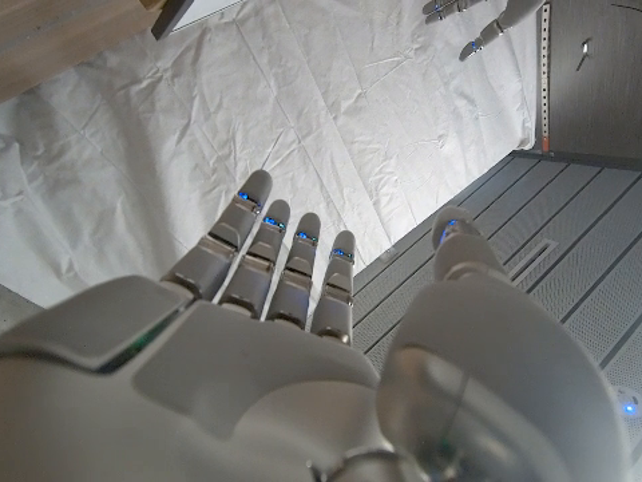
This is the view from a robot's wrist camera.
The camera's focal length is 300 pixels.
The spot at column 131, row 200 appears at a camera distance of 71.7 cm.
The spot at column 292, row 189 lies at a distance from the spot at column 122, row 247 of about 45.2 cm.
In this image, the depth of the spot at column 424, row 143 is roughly 102.9 cm.
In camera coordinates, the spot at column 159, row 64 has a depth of 64.7 cm.
